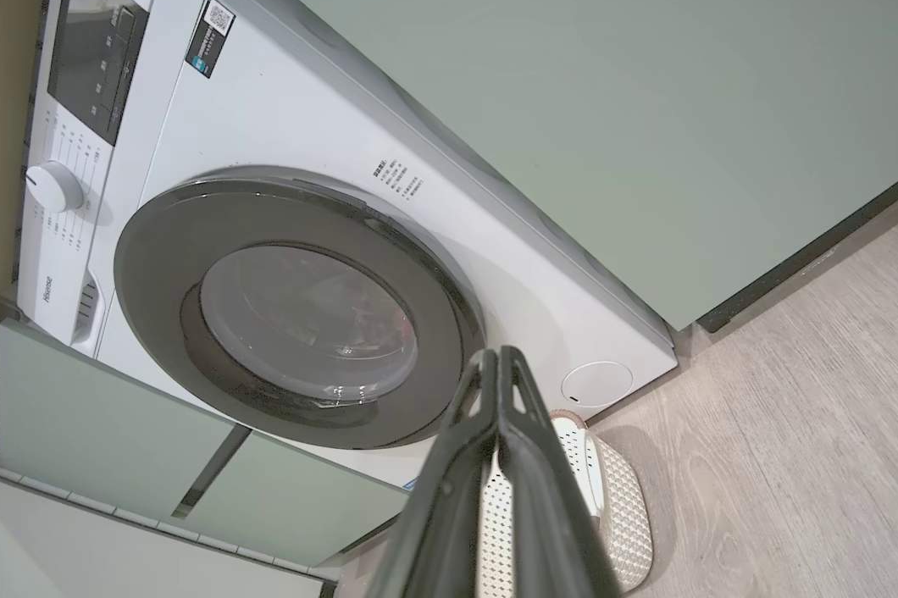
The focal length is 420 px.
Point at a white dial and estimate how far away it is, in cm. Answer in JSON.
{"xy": [52, 184], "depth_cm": 45.8}
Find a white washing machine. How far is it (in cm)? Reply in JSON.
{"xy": [282, 249], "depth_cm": 50.5}
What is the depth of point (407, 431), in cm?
67.8
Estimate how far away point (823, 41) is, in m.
0.370
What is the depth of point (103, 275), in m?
0.547
